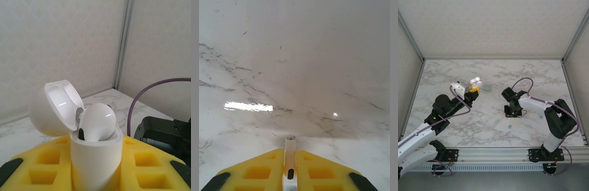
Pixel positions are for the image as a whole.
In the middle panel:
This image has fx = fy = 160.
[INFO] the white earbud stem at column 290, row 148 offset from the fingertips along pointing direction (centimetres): 0.7
